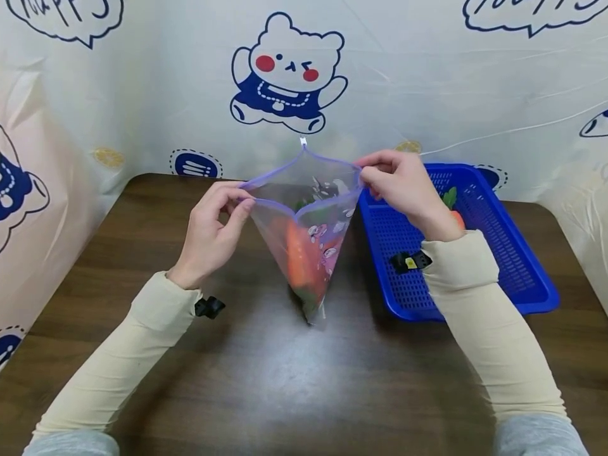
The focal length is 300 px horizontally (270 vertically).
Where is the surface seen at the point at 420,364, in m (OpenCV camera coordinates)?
(0.189, 0.246, 0.481)

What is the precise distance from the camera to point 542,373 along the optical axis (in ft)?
0.948

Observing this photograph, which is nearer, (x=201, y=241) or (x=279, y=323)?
(x=201, y=241)

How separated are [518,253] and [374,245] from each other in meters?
0.249

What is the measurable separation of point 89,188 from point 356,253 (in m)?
0.591

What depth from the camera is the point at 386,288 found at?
1.455ft

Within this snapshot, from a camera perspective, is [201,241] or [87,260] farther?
[87,260]

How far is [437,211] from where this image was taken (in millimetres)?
317

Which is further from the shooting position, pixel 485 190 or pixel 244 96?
pixel 485 190

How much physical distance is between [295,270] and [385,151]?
240 millimetres

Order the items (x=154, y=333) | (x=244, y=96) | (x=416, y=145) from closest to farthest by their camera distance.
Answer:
(x=154, y=333), (x=244, y=96), (x=416, y=145)

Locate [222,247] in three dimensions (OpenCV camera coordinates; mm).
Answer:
(-93, 25, 340)

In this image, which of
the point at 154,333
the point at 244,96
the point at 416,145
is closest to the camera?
the point at 154,333

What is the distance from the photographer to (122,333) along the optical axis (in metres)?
0.325

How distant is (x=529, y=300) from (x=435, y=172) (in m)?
0.322

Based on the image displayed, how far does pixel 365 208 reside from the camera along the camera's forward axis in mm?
526

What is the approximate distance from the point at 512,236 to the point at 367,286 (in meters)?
0.272

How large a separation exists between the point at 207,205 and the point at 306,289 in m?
0.233

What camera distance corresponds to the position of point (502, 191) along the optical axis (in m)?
0.689

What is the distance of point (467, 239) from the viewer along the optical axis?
304mm

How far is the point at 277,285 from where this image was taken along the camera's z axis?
0.550m

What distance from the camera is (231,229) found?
34.6 cm

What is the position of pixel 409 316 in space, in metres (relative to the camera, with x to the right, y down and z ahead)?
(0.151, 0.140, 0.421)
